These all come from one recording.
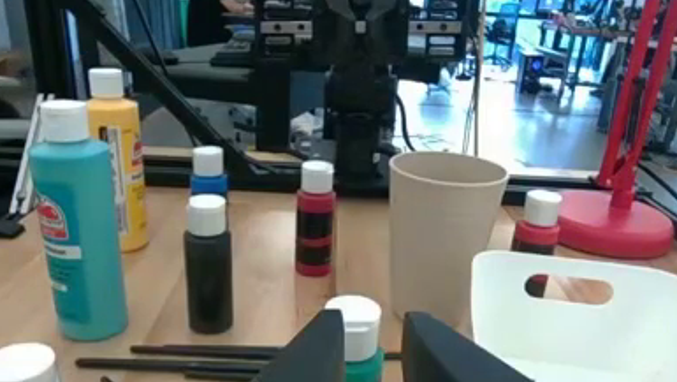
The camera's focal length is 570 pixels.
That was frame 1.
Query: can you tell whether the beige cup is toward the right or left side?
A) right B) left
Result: A
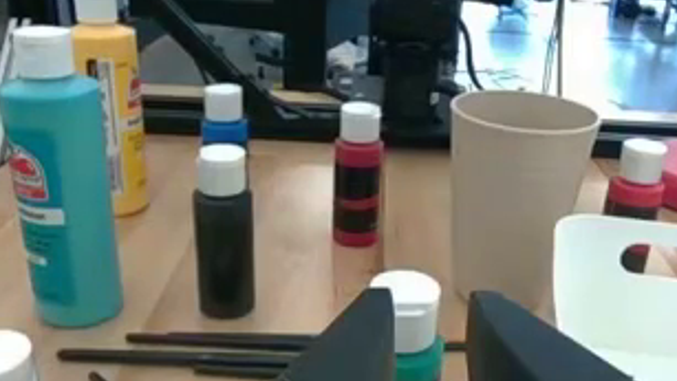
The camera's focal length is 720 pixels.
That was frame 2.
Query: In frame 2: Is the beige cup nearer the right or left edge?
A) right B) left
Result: A
